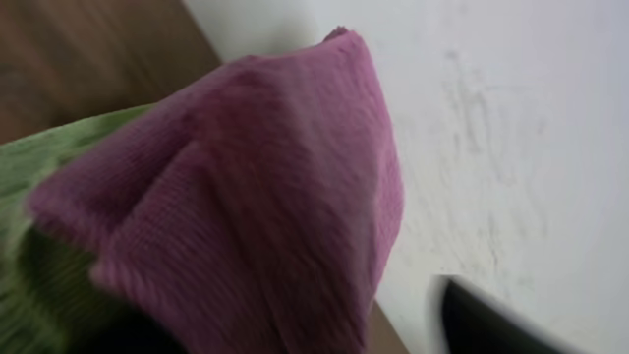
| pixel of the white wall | (511,118) |
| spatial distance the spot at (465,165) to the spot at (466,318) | 20.9 cm. |
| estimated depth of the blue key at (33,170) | No blue key in view. |
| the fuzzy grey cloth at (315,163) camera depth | No fuzzy grey cloth in this image. |
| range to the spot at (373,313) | 42.2 cm. |
